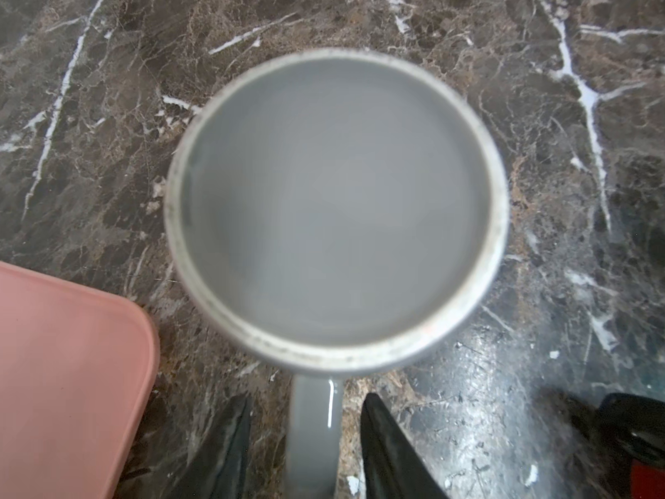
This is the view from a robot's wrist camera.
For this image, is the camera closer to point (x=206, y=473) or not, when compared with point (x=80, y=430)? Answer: Yes
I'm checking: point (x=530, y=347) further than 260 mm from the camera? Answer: No
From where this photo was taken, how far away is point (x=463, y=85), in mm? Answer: 223
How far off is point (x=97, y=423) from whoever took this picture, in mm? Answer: 137
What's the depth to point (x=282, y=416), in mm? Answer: 146
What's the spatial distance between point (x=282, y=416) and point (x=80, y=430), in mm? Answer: 109
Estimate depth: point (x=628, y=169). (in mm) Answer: 204
